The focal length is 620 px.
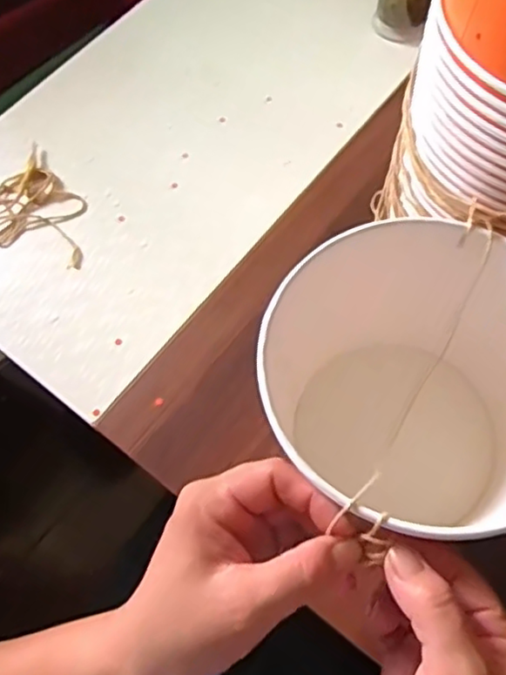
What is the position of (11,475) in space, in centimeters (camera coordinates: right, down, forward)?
(-47.4, 26.9, 124.3)

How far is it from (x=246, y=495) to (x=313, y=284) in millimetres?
127

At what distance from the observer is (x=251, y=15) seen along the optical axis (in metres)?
0.633

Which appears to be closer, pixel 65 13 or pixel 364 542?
pixel 364 542

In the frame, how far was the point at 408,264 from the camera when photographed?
0.346 m

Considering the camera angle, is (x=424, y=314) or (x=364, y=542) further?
(x=424, y=314)

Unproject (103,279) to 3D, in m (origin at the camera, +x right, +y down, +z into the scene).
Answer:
(-0.118, -0.046, 0.489)

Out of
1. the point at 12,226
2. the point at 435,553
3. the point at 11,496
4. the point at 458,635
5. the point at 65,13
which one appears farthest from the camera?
the point at 11,496

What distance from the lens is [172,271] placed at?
1.603ft

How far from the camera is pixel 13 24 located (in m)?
0.998

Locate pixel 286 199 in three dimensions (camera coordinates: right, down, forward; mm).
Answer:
(28, -115, 512)

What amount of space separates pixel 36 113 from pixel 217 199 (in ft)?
0.640

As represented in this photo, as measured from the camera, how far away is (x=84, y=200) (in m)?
0.524

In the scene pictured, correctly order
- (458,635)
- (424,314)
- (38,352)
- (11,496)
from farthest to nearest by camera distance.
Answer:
(11,496) → (38,352) → (424,314) → (458,635)

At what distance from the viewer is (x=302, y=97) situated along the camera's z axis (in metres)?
0.576

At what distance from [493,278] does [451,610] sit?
0.173 metres

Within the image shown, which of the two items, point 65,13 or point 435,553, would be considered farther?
point 65,13

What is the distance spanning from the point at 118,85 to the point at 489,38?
383 mm

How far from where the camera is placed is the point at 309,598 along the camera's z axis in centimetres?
26.7

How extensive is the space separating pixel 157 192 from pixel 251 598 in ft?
1.181

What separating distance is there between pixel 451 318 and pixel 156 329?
216 mm

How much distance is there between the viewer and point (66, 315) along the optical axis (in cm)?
47.6

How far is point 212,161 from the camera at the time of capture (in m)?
0.537
